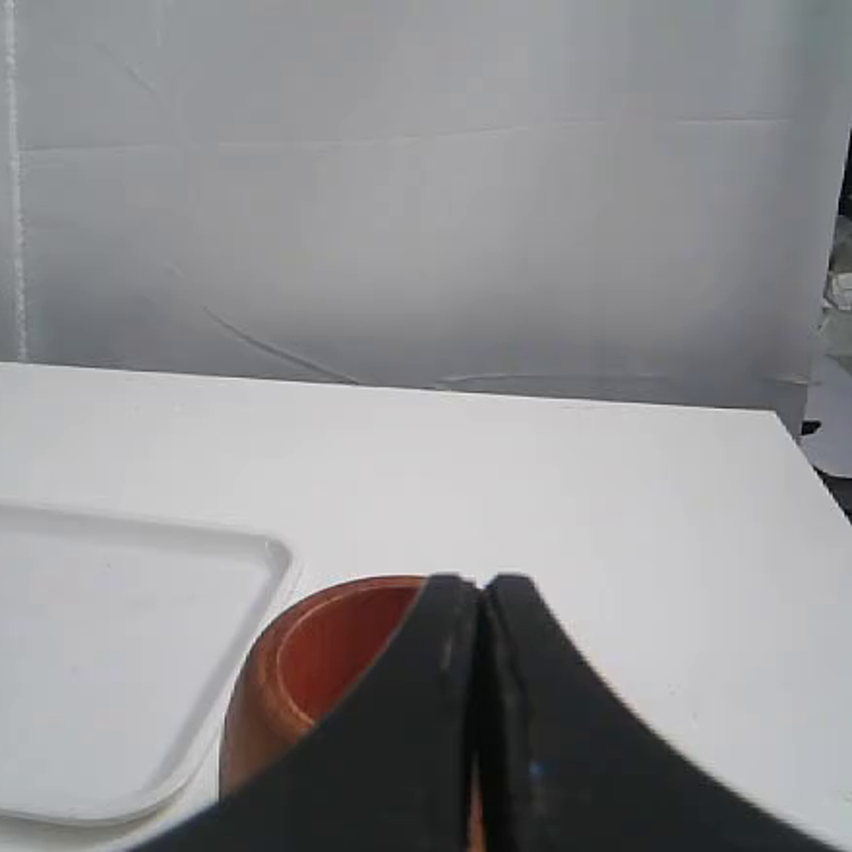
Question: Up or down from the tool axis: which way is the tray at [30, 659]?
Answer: Down.

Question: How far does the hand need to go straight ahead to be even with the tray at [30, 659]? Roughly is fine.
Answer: 26 cm.

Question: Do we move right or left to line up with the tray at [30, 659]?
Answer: left

